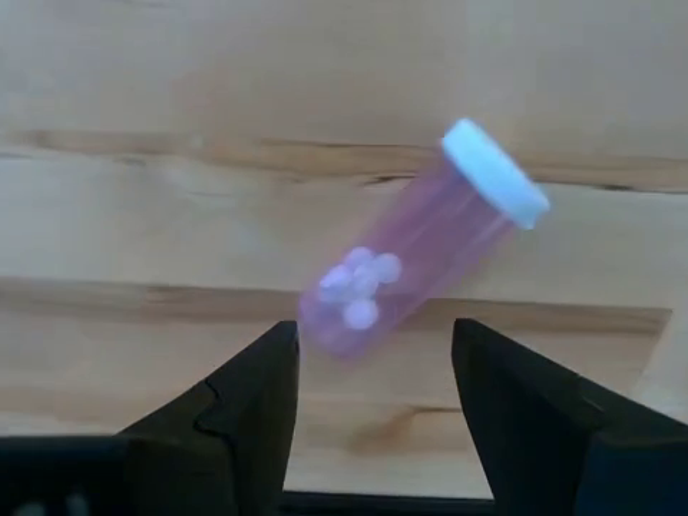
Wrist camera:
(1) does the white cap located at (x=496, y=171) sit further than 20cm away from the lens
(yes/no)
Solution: no
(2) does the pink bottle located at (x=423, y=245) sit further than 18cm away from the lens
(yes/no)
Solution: no
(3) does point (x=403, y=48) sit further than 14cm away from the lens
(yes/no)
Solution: no
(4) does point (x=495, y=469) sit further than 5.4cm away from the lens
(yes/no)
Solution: yes
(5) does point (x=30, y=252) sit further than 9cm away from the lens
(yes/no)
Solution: yes
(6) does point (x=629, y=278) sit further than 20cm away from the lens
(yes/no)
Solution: no
